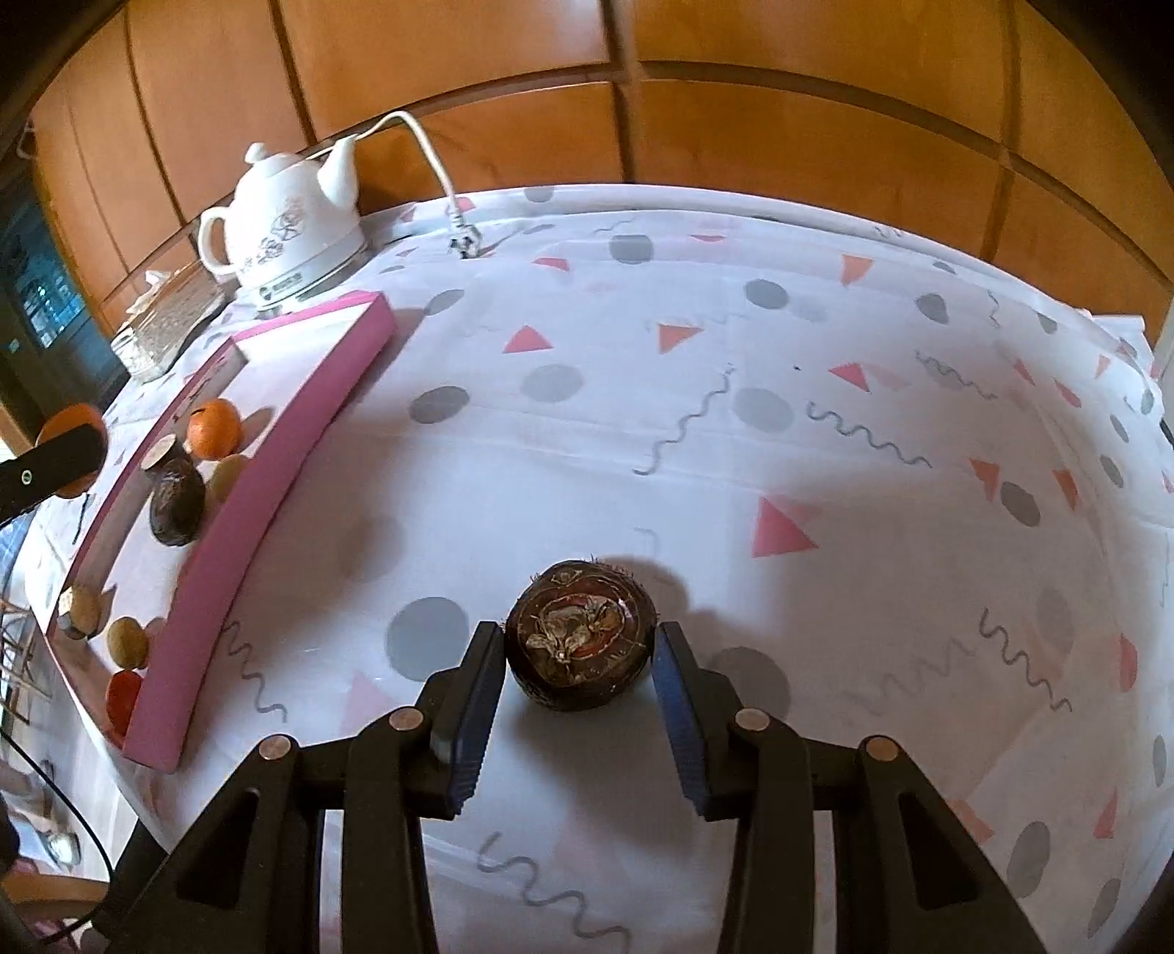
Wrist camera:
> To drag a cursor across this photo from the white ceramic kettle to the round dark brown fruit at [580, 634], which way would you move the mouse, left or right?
right
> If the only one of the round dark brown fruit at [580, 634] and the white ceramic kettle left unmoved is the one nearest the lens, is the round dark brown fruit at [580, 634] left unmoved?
yes
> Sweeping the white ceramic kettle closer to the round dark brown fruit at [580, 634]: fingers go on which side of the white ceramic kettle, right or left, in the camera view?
left
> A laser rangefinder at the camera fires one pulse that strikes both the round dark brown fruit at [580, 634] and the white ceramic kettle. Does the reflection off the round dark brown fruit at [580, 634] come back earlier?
yes
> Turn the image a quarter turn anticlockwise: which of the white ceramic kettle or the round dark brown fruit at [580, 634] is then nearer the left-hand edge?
the white ceramic kettle
